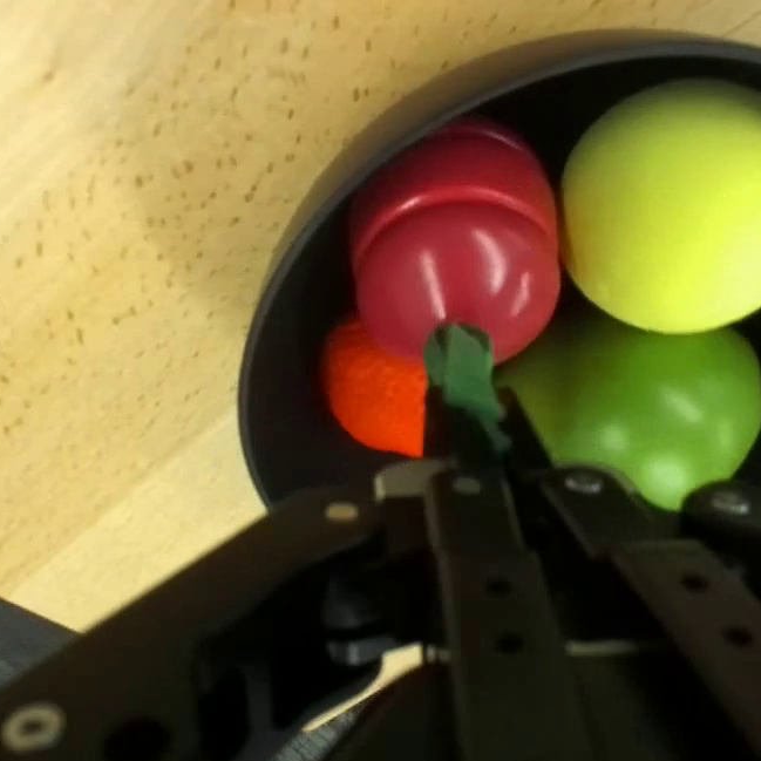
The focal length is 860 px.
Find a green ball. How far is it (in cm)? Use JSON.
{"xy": [643, 402], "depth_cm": 22.1}
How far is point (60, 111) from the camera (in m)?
0.215
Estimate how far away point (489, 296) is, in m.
0.187
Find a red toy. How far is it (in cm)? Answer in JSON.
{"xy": [455, 206], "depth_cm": 18.4}
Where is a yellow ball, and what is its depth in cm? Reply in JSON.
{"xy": [690, 177], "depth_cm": 18.9}
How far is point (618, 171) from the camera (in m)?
0.195
